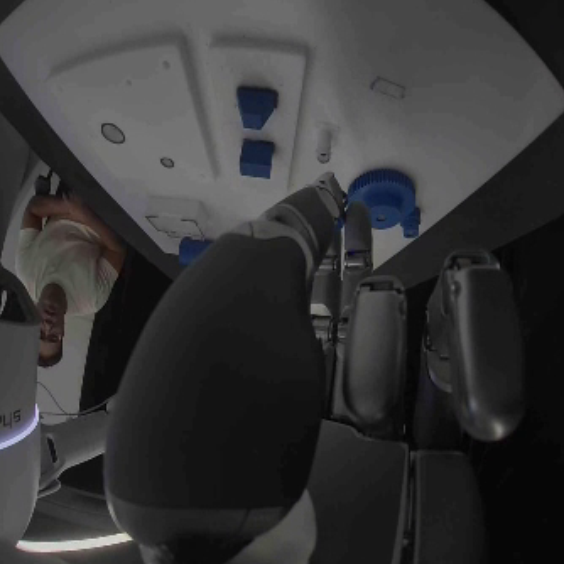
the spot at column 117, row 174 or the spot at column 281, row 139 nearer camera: spot at column 281, row 139
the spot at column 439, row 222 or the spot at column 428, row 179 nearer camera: spot at column 428, row 179
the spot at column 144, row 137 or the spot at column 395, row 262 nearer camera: spot at column 144, row 137
